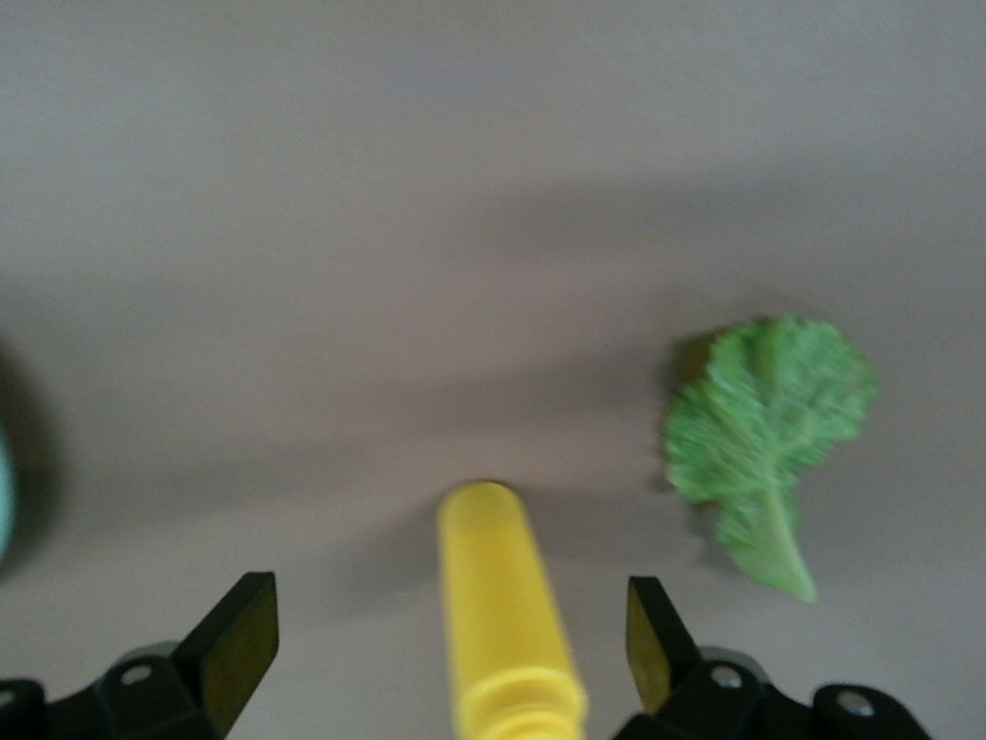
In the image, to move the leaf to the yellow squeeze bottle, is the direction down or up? down
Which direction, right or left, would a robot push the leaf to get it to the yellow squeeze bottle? left
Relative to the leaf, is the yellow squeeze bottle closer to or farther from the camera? closer
